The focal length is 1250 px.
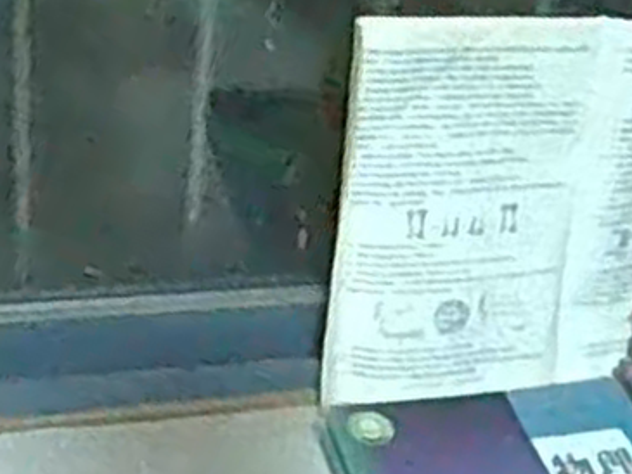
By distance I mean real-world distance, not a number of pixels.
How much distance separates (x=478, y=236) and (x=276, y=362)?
16.2 cm

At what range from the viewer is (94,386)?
2.753ft

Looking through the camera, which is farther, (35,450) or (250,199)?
(250,199)

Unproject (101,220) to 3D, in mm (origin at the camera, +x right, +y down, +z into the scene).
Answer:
(-149, -11, 860)

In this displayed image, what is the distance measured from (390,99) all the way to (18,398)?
12.38 inches

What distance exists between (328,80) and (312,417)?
228mm

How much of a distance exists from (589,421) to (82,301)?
0.358 metres

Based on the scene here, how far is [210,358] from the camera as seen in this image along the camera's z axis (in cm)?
85.4

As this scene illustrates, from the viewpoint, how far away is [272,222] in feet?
2.906

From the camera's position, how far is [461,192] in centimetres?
82.3

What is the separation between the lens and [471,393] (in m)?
0.864

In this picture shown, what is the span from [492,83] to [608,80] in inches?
3.28

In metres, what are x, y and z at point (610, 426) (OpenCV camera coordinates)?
(0.200, 0.129, 0.856)

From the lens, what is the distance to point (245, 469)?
0.788 metres

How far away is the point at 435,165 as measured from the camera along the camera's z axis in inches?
31.88

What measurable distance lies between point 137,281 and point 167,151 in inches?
3.76

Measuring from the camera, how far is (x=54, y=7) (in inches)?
30.79

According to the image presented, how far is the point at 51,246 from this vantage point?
2.816 ft

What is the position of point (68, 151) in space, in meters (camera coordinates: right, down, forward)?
(-0.167, -0.058, 0.835)
